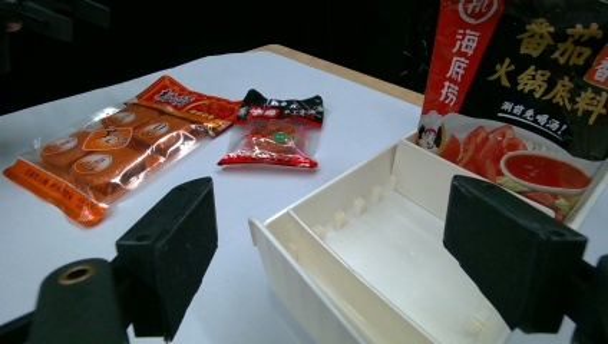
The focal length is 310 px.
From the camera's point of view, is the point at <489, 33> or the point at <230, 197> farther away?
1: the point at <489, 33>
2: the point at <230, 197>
2
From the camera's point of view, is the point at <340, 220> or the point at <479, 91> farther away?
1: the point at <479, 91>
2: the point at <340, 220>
2
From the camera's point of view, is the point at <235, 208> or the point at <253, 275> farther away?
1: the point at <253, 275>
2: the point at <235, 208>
2
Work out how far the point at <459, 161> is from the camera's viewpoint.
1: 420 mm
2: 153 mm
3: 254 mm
3
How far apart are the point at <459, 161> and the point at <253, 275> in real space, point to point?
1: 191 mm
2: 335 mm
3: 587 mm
1
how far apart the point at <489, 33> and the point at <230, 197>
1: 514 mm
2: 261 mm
2
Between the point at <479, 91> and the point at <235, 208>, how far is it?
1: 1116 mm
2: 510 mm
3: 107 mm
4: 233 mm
4
